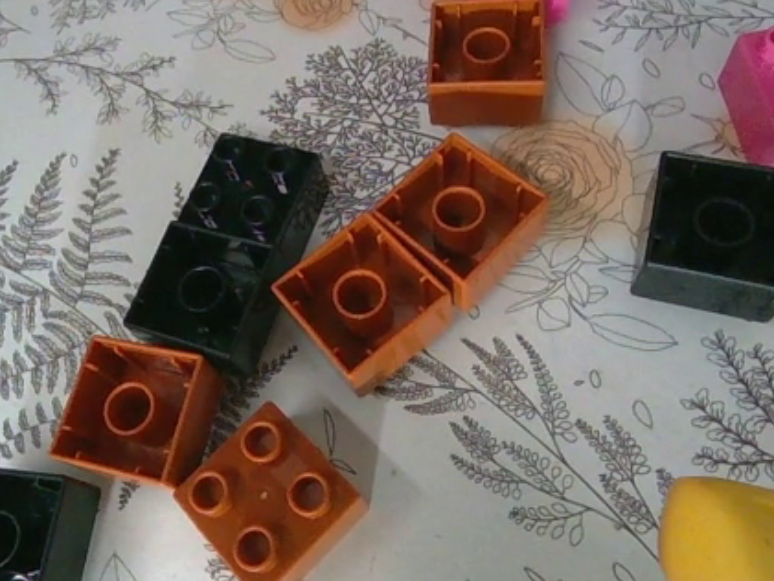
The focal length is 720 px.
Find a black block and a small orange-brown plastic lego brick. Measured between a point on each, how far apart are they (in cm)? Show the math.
Black block: at (727, 219), depth ≈ 16.6 cm
Small orange-brown plastic lego brick: at (269, 502), depth ≈ 15.9 cm
Gap in the image plane ≈ 12.4 cm
Depth gap = 16.6 - 15.9 = 0.7 cm
Total distance = sqrt(gap in the image plane^2 + depth gap^2) = sqrt(12.4^2 + 0.7^2) = 12.4 cm
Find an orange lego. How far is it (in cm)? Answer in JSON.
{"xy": [486, 39], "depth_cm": 20.5}
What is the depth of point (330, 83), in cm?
23.5
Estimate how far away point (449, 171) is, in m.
0.193
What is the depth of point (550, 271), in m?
0.191
